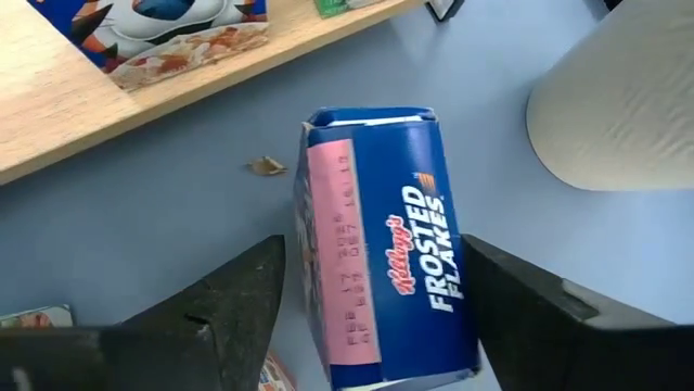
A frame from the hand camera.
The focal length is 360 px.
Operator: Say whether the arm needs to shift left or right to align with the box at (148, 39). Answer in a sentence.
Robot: To grasp the box at (148, 39), the jaws have to slide left.
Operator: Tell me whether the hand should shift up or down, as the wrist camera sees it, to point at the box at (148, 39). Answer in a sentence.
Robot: To point straight at the box at (148, 39), the robot's hand shifts in its camera picture up.
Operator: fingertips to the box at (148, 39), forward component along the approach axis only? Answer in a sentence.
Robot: Measured along the approach axis, the fingertips are short of the box at (148, 39) by 54 mm.
